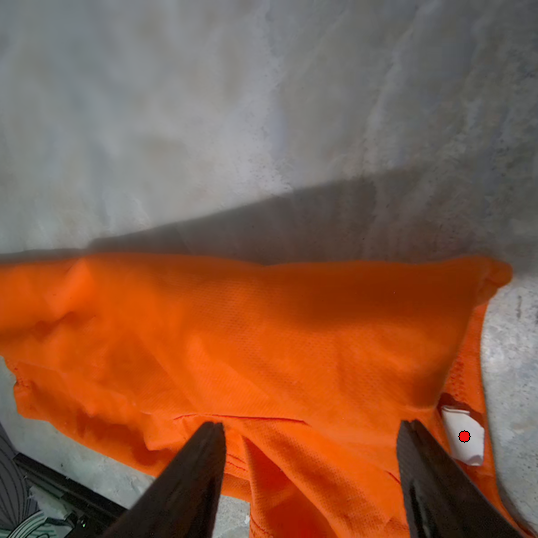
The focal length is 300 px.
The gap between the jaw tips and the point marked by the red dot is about 3.4 in.
